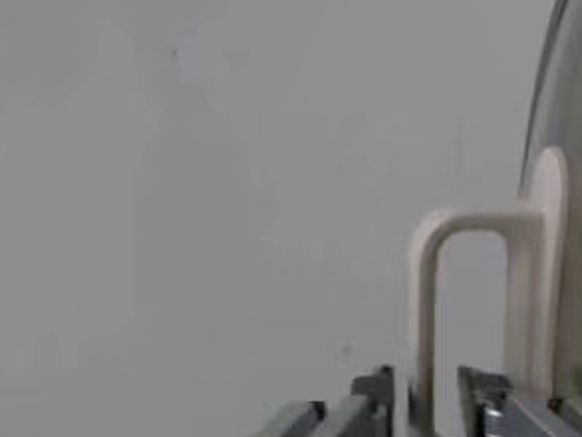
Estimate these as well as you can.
Input: Would the point at x=507, y=44 be more than 60 cm from the camera in this shot? Write 1 for yes and 0 for no.
Output: 0
Input: What distance is the point at x=116, y=257 from the camera at, in centimeters?
Output: I'd estimate 54.0 cm.
Input: Tell me how far into the scene the point at x=473, y=340 sits, measured from the camera. Give it in centimeters.
Output: Depth: 50.1 cm.
Input: Distance of the point at x=364, y=201 from camera < 90 cm? Write 1 for yes and 0 for no.
Output: 1
Input: how far is the point at x=473, y=340 from the point at x=364, y=155 in real life
Give it in centimeters.
Output: Roughly 16.9 cm.
Input: The point at x=116, y=257 from the point at x=507, y=44, distance, in centimeters?
Output: Somewhere around 34.5 cm.
Input: What's the range from the camera to the point at x=364, y=155, in centimeters?
Output: The depth is 49.8 cm.
